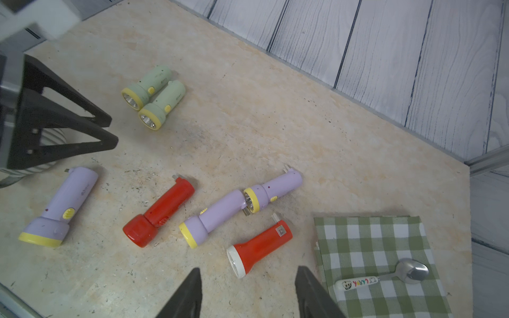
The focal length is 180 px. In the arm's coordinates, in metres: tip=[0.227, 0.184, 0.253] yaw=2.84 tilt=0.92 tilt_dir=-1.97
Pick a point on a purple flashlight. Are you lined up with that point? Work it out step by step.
Purple flashlight: pixel (251, 201)
Where the gripper would land, going straight down: (235, 264)
Error right in the picture ≈ 0.024 m
Error up in the picture ≈ 0.093 m
Picture right, in the arm's axes = (cos(yaw), sin(yaw)) = (cos(2.84), sin(2.84)) = (-0.955, 0.297)
Picture up, in the arm's axes = (-sin(yaw), cos(yaw)) = (-0.297, -0.955)
Move = error right × picture right + error up × picture up = 0.024 × (-0.955, 0.297) + 0.093 × (-0.297, -0.955) = (-0.051, -0.082) m
New position = tip + move = (0.227, 0.184) + (-0.051, -0.082) = (0.176, 0.102) m
Length of the move = √((-0.051)² + (-0.082)²) = 0.097 m
Lined up (within 0.02 m)? 0.097 ≥ 0.02, so no
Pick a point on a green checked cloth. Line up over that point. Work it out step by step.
Green checked cloth: pixel (361, 247)
Where the gripper would land, going straight down: (235, 264)
Error right in the picture ≈ 0.234 m
Error up in the picture ≈ 0.028 m
Picture right, in the arm's axes = (cos(yaw), sin(yaw)) = (cos(2.84), sin(2.84)) = (-0.955, 0.297)
Picture up, in the arm's axes = (-sin(yaw), cos(yaw)) = (-0.297, -0.955)
Move = error right × picture right + error up × picture up = 0.234 × (-0.955, 0.297) + 0.028 × (-0.297, -0.955) = (-0.232, 0.043) m
New position = tip + move = (0.227, 0.184) + (-0.232, 0.043) = (-0.005, 0.227) m
Length of the move = √((-0.232)² + 0.043²) = 0.236 m
Lined up to begin with (within 0.02 m)? 0.236 ≥ 0.02, so no
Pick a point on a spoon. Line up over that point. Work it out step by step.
Spoon: pixel (412, 272)
Where the gripper would land, going straight down: (235, 264)
Error right in the picture ≈ 0.309 m
Error up in the picture ≈ -0.009 m
Picture right, in the arm's axes = (cos(yaw), sin(yaw)) = (cos(2.84), sin(2.84)) = (-0.955, 0.297)
Picture up, in the arm's axes = (-sin(yaw), cos(yaw)) = (-0.297, -0.955)
Move = error right × picture right + error up × picture up = 0.309 × (-0.955, 0.297) + (-0.009) × (-0.297, -0.955) = (-0.292, 0.100) m
New position = tip + move = (0.227, 0.184) + (-0.292, 0.100) = (-0.065, 0.284) m
Length of the move = √((-0.292)² + 0.100²) = 0.309 m
Lined up to begin with (within 0.02 m)? 0.309 ≥ 0.02, so no
